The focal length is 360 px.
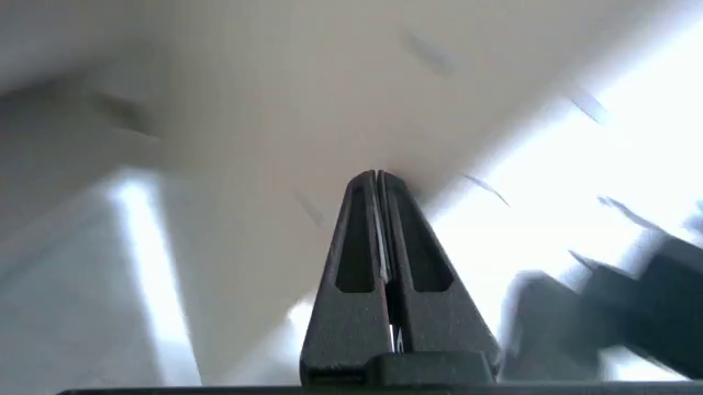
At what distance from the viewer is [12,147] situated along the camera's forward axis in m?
0.544

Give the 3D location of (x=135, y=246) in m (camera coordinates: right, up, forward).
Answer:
(-0.408, -0.088, 0.670)

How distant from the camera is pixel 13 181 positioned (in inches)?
20.57

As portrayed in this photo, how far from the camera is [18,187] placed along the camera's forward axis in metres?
0.522

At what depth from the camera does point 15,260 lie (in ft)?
1.876

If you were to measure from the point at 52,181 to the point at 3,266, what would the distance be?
164 mm

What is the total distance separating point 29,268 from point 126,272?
0.139 metres

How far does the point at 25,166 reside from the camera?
539mm

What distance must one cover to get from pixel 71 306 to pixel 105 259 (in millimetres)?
92

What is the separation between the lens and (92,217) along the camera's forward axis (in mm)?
657

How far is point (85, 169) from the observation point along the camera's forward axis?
1.912 feet

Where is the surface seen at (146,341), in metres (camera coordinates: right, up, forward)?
(-0.349, -0.242, 0.601)

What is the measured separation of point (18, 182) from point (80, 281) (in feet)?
0.608

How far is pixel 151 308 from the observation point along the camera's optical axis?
2.069 ft

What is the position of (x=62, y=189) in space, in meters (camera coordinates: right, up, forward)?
(-0.452, 0.017, 0.551)

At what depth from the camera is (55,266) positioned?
0.594 metres
